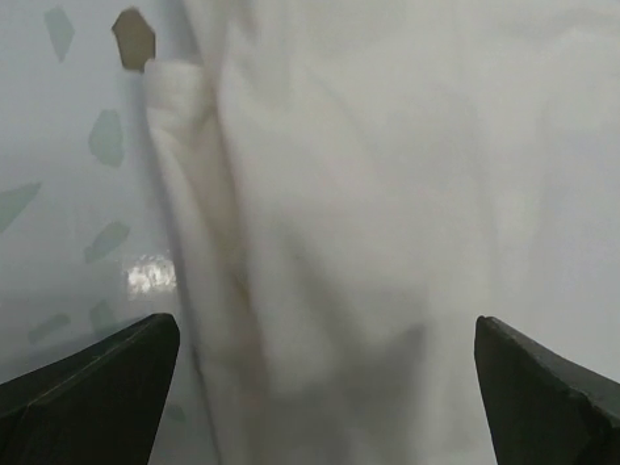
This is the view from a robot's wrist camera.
Point (116, 435) lies at roughly 4 inches from the camera.
The camera sees point (582, 424) at a depth of 3 inches.
The distance from the camera to point (506, 12) is 9 inches.
